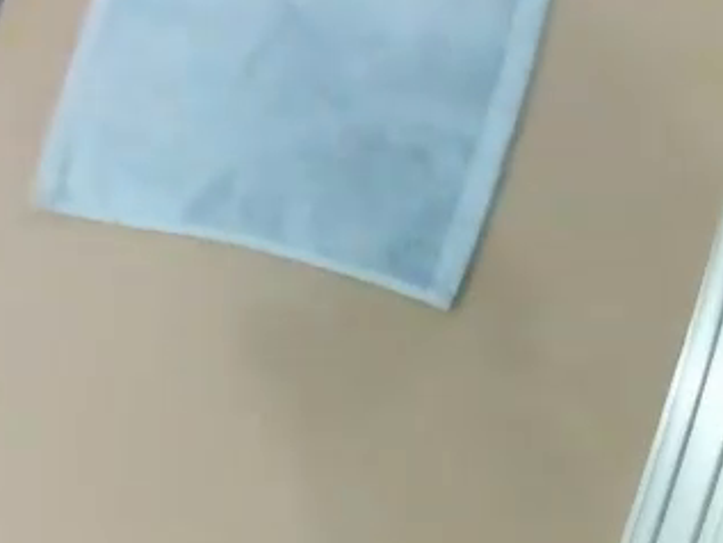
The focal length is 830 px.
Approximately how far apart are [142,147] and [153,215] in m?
0.053

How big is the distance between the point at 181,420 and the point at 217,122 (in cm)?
20.9

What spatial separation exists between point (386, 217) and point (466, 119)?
0.257ft

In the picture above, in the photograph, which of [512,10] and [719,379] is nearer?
[512,10]

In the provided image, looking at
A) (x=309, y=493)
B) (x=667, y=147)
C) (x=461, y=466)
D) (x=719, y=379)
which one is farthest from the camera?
(x=719, y=379)

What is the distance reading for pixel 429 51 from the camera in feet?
1.683

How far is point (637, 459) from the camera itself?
45.0 centimetres

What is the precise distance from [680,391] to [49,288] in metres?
0.483

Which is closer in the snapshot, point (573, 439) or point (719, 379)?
point (573, 439)

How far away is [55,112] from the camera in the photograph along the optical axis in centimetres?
62.4

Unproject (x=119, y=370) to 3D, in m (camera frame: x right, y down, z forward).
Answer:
(-0.177, 0.069, 0.585)

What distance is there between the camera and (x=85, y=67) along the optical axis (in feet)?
2.018

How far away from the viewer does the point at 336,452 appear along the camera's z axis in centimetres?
52.0

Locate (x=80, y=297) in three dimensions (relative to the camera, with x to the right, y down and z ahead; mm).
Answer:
(-211, 16, 602)

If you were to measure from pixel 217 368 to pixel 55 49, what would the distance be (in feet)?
0.986

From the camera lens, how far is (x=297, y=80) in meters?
0.545

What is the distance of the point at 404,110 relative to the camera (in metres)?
0.516

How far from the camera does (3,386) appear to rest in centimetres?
62.9

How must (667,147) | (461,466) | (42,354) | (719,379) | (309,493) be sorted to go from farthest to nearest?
(42,354)
(719,379)
(309,493)
(461,466)
(667,147)

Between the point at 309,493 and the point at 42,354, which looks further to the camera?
the point at 42,354

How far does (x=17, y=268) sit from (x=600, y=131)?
45.2 centimetres

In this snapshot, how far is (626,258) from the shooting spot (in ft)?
1.513

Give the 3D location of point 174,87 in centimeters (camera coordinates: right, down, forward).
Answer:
(-13.5, -13.5, 58.1)
